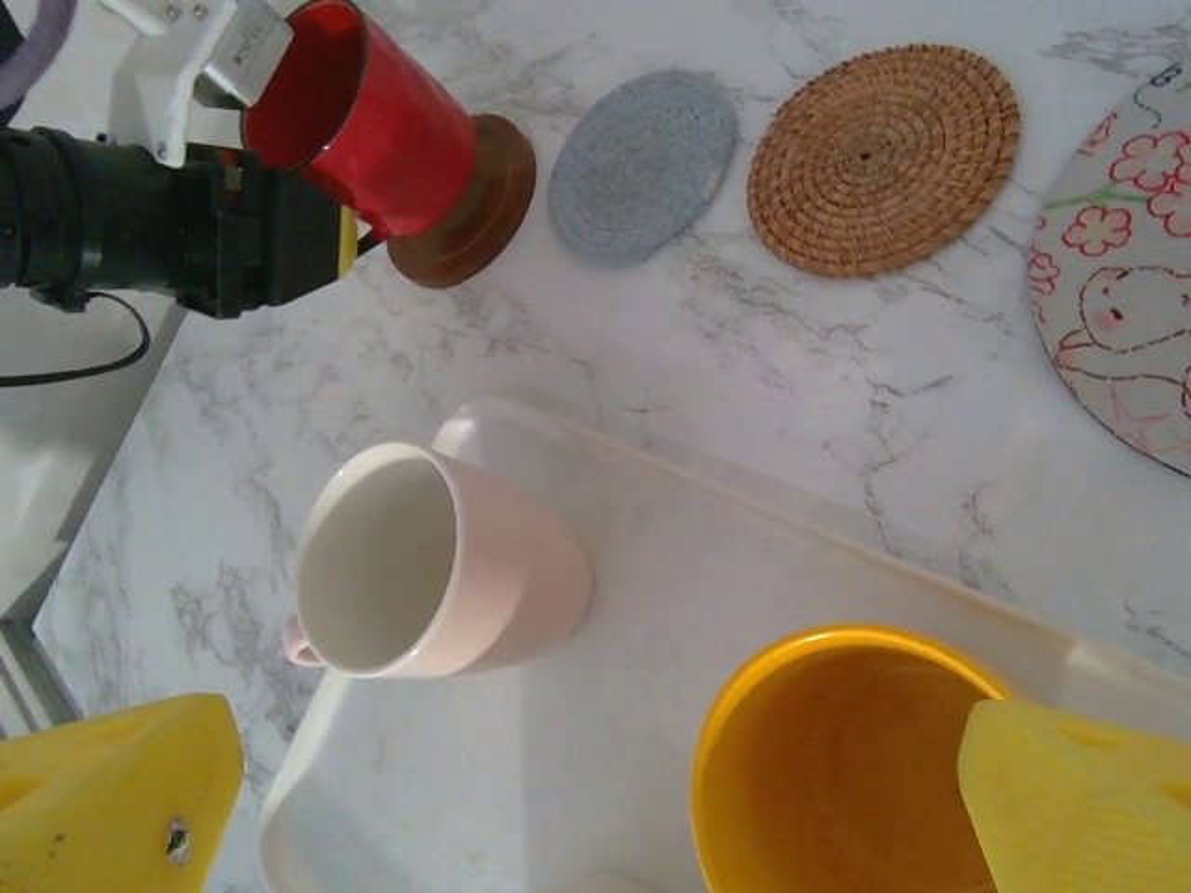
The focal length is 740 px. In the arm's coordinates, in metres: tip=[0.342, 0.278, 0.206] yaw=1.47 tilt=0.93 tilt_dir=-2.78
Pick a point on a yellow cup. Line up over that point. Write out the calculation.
Yellow cup: at (825, 791)
Spot straight below the gripper: (884, 737)
Error right in the picture ≈ -0.020 m
Error up in the picture ≈ -0.017 m
Picture right, in the arm's axes = (cos(yaw), sin(yaw)) = (cos(1.47), sin(1.47)) = (0.101, 0.995)
Picture up, in the arm's axes = (-sin(yaw), cos(yaw)) = (-0.995, 0.101)
Move = error right × picture right + error up × picture up = -0.020 × (0.101, 0.995) + (-0.017) × (-0.995, 0.101) = (0.015, -0.022) m
Target = tip + move = (0.342, 0.278) + (0.015, -0.022) = (0.357, 0.256) m
Length of the move = √(0.015² + (-0.022)²) = 0.027 m
Already lined up (within 0.02 m)? 0.027 ≥ 0.02, so no
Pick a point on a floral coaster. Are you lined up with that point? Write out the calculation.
Floral coaster: at (1110, 259)
Spot straight below the gripper: (884, 737)
Error right in the picture ≈ 0.093 m
Error up in the picture ≈ 0.152 m
Picture right, in the arm's axes = (cos(yaw), sin(yaw)) = (cos(1.47), sin(1.47)) = (0.101, 0.995)
Picture up, in the arm's axes = (-sin(yaw), cos(yaw)) = (-0.995, 0.101)
Move = error right × picture right + error up × picture up = 0.093 × (0.101, 0.995) + 0.152 × (-0.995, 0.101) = (-0.142, 0.108) m
Target = tip + move = (0.342, 0.278) + (-0.142, 0.108) = (0.200, 0.386) m
Length of the move = √((-0.142)² + 0.108²) = 0.178 m
Lined up (within 0.02 m)? 0.178 ≥ 0.02, so no
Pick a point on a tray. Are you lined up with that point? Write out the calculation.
Tray: at (527, 780)
Spot straight below the gripper: (884, 737)
Error right in the picture ≈ -0.150 m
Error up in the picture ≈ -0.018 m
Picture right, in the arm's axes = (cos(yaw), sin(yaw)) = (cos(1.47), sin(1.47)) = (0.101, 0.995)
Picture up, in the arm's axes = (-sin(yaw), cos(yaw)) = (-0.995, 0.101)
Move = error right × picture right + error up × picture up = -0.150 × (0.101, 0.995) + (-0.018) × (-0.995, 0.101) = (0.003, -0.151) m
Target = tip + move = (0.342, 0.278) + (0.003, -0.151) = (0.345, 0.127) m
Length of the move = √(0.003² + (-0.151)²) = 0.151 m
Lined up (within 0.02 m)? 0.151 ≥ 0.02, so no
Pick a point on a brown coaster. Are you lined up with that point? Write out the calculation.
Brown coaster: at (883, 159)
Spot straight below the gripper: (884, 737)
Error right in the picture ≈ 0.029 m
Error up in the picture ≈ 0.222 m
Picture right, in the arm's axes = (cos(yaw), sin(yaw)) = (cos(1.47), sin(1.47)) = (0.101, 0.995)
Picture up, in the arm's axes = (-sin(yaw), cos(yaw)) = (-0.995, 0.101)
Move = error right × picture right + error up × picture up = 0.029 × (0.101, 0.995) + 0.222 × (-0.995, 0.101) = (-0.218, 0.051) m
Target = tip + move = (0.342, 0.278) + (-0.218, 0.051) = (0.124, 0.329) m
Length of the move = √((-0.218)² + 0.051²) = 0.224 m
Lined up (within 0.02 m)? 0.224 ≥ 0.02, so no
